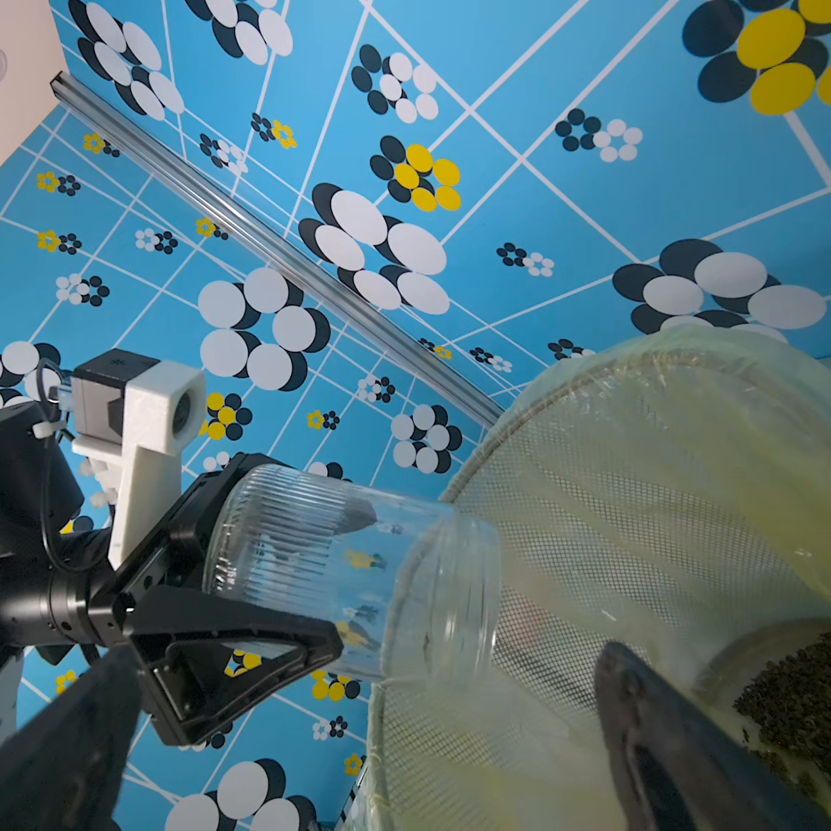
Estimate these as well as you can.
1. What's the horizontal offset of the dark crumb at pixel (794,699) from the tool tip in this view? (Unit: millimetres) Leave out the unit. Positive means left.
-313
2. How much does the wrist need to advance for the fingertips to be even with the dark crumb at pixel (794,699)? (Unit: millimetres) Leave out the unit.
149
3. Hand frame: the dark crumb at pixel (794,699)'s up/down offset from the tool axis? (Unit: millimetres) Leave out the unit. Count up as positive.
-235
